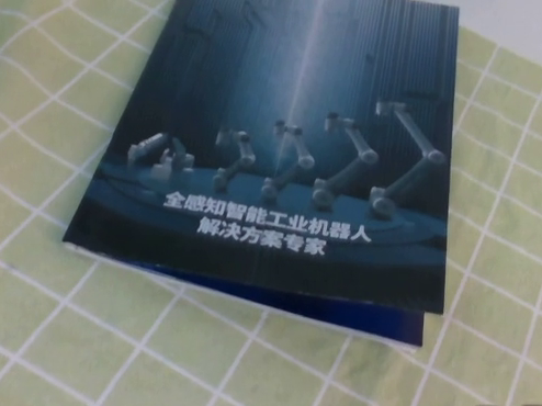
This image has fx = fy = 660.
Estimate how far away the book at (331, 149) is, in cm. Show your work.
Real span ~ 22.0 cm
Endpoints: (131, 98), (449, 180)
Apparent span = sqrt((449 - 131)**2 + (180 - 98)**2) = 328 px
Depth = focal length * real span / apparent span = 660 * 22.0 / 328 = 44.3 cm
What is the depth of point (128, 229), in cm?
38.8
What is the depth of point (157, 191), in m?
0.405
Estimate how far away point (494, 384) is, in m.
0.397
